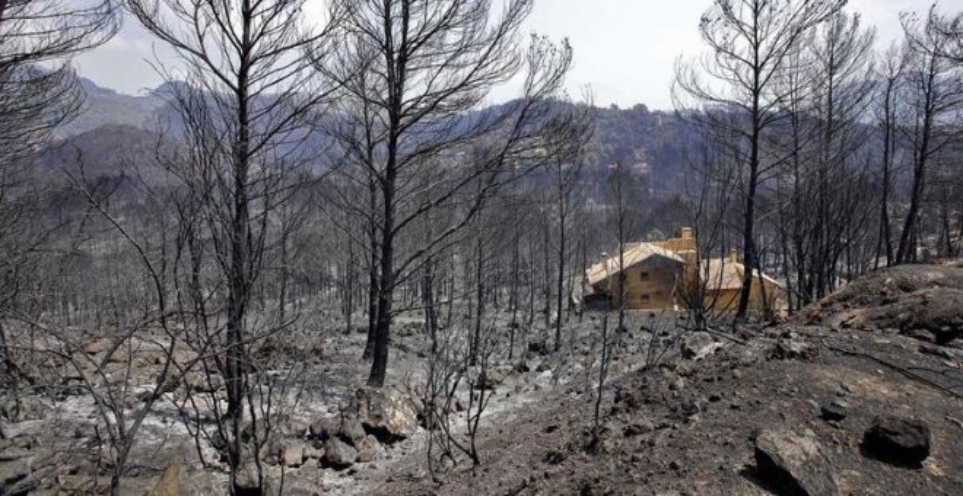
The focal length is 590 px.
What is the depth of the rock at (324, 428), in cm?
670.7
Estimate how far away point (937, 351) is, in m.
5.570
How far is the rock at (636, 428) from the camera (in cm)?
450.0
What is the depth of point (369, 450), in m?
6.564
